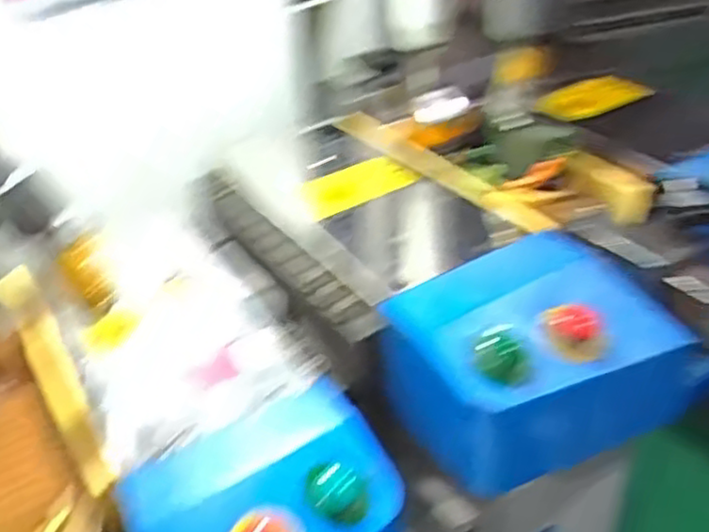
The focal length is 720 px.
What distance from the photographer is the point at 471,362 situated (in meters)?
0.614

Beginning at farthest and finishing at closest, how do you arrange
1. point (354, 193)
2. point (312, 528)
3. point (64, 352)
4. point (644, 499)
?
point (644, 499)
point (354, 193)
point (64, 352)
point (312, 528)

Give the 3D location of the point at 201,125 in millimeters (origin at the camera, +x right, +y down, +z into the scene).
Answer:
(-263, -241, 1237)

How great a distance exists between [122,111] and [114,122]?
27 mm

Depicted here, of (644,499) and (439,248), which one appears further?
(644,499)

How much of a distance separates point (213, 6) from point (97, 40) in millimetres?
181

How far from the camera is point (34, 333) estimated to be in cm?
78.4

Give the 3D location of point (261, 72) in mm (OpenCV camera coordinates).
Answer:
(-154, -317, 1189)

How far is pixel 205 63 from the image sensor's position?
116.5 cm

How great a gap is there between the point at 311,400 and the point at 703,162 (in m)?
0.508

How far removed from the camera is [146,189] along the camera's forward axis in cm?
128.0

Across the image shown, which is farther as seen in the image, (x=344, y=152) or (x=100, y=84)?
(x=344, y=152)

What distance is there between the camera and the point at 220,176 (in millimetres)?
941

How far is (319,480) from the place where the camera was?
0.584 meters

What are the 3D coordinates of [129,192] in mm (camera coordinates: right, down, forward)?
(-400, -131, 1269)

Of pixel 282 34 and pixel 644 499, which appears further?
pixel 644 499

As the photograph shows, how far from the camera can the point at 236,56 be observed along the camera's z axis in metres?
1.166

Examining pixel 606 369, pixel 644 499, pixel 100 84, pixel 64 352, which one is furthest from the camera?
pixel 644 499

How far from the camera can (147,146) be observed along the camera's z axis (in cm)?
124.1

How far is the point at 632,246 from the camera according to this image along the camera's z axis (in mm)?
743

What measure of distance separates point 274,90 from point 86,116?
1.016 ft

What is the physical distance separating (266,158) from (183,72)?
20.9 centimetres

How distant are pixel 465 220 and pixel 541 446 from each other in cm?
25.0
